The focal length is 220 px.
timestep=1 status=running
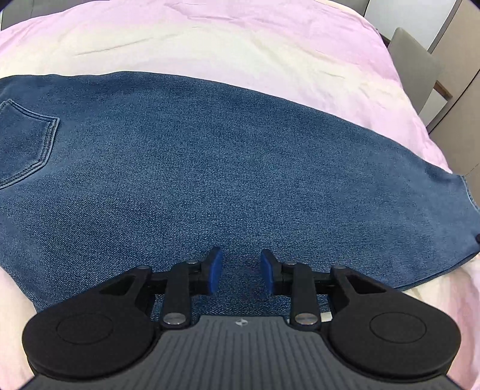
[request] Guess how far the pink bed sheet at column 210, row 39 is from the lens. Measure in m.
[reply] ~0.33 m
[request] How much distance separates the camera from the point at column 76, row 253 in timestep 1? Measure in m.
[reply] ~0.12 m
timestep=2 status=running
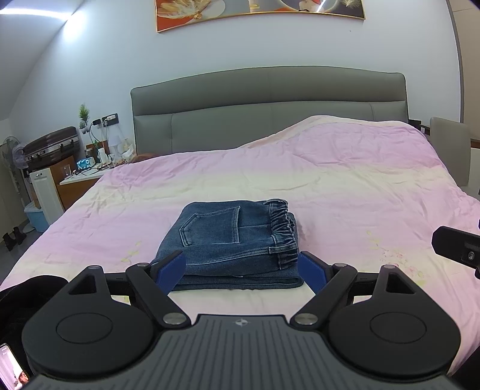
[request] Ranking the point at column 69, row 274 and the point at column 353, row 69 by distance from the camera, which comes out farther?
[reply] The point at column 353, row 69
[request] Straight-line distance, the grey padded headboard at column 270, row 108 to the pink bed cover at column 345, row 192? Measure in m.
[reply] ~0.76 m
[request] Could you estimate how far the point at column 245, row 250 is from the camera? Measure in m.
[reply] ~0.39 m
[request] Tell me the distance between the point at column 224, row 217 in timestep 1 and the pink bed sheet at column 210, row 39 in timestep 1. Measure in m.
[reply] ~0.35 m
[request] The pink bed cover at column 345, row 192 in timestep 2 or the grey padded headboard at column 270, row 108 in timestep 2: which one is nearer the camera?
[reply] The pink bed cover
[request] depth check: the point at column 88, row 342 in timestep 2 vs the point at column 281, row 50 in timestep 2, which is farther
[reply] The point at column 281, row 50 in timestep 2
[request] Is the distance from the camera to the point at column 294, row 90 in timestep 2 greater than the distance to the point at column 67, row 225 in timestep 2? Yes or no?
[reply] Yes
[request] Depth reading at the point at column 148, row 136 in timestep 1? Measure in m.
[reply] ~0.19 m
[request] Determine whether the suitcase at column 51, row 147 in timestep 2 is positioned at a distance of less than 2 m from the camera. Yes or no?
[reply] Yes
